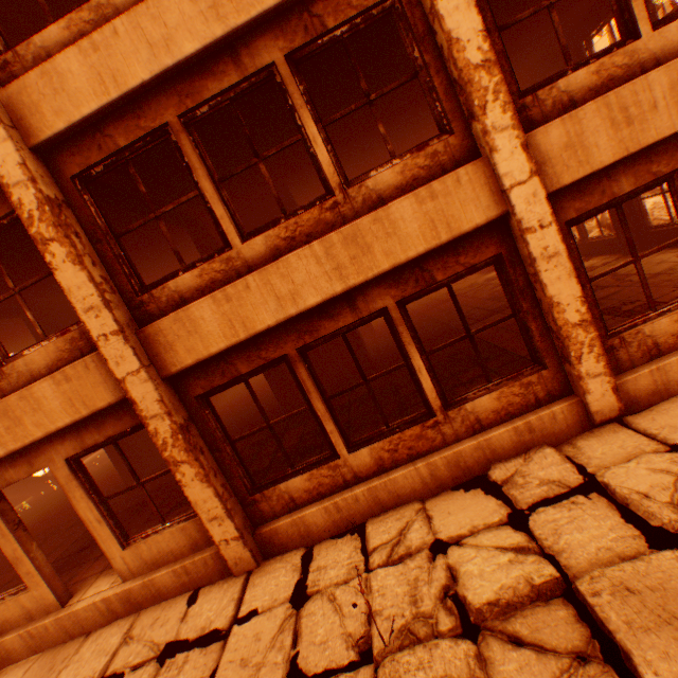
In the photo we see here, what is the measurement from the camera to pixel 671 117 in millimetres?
3621

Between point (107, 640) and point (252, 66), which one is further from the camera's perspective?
point (107, 640)

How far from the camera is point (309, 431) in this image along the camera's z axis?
7.21m

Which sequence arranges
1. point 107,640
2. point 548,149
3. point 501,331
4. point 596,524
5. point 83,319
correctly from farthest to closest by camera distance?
point 501,331
point 107,640
point 83,319
point 548,149
point 596,524

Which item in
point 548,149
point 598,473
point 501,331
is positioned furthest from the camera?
point 501,331

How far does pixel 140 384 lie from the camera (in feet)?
13.5

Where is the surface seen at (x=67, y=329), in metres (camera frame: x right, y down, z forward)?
(-3.53, -0.12, 4.40)

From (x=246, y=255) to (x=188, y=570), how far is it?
4402 mm

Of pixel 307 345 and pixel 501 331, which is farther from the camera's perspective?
pixel 501 331

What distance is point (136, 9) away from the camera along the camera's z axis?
11.8 feet

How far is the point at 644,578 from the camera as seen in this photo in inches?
94.7

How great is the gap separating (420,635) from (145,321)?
4363 mm

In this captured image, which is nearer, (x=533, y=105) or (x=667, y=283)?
(x=533, y=105)

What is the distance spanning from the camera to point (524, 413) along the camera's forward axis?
14.3ft

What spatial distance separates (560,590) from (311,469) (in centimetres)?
285

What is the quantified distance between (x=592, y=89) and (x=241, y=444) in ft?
29.4

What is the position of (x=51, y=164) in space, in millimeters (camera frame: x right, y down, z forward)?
(-3407, -2064, 4016)

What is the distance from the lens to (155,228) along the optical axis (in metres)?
8.16

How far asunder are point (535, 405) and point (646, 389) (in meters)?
1.27

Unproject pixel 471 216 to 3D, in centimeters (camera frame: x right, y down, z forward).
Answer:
(151, -139, 385)

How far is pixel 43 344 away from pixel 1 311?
5.42 m

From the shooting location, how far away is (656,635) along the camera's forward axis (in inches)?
82.9

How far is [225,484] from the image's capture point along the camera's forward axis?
455 centimetres
